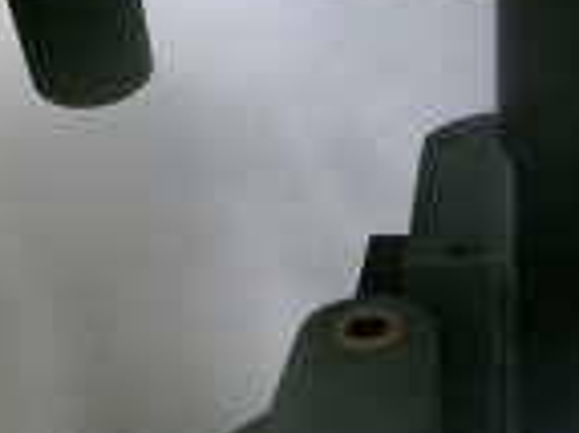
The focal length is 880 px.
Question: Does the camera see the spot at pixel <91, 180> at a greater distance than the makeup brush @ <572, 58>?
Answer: Yes.

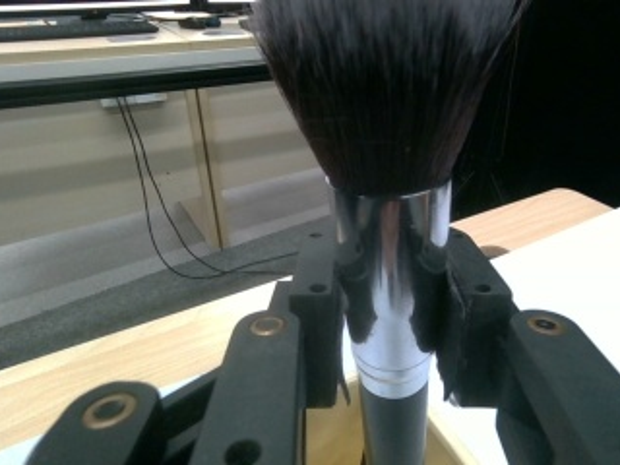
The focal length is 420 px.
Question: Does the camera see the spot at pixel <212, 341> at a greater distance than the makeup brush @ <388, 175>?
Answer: Yes.

